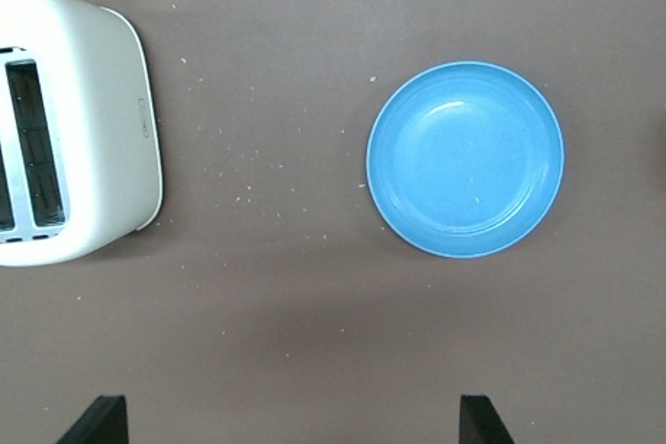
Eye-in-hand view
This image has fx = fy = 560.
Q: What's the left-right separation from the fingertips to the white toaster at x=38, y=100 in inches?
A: 9.2 inches left
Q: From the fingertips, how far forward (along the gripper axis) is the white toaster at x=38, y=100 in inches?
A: 12.2 inches
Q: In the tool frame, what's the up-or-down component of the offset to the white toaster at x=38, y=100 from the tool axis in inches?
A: 4.5 inches up
